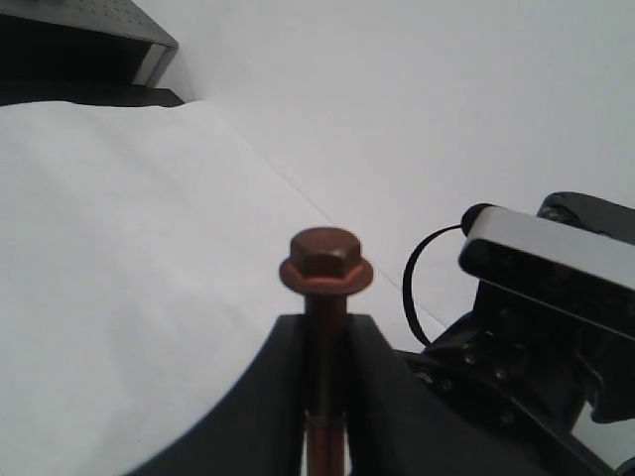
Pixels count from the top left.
How far does the camera sit from the spot at (420, 66) in inches? Leave out the unit.
Answer:
25.9
What's the range from the camera to the spot at (323, 288) in inches? Leave out the unit.
Answer:
3.9
In this image, is the spot at (23, 45) over 50 inches away from the camera? Write 1 for yes and 0 for no.
Answer:
0
Is the spot at (202, 183) further back in the scene than the spot at (267, 83)? Write 1 for yes and 0 for no.
Answer:
0
Can you estimate how far the spot at (323, 288) is from the spot at (452, 279) in inches? Leave out the unit.
Answer:
25.6
how far is it the spot at (202, 183) to the spot at (420, 66)
In inches, please. Leave out the unit.
Answer:
12.8
what is distance of the spot at (452, 279) to the camera
In inches, please. Leave out the unit.
Answer:
28.1
how far between the spot at (23, 45) and the spot at (267, 83)
In inches, please. Leave out the unit.
Answer:
12.5
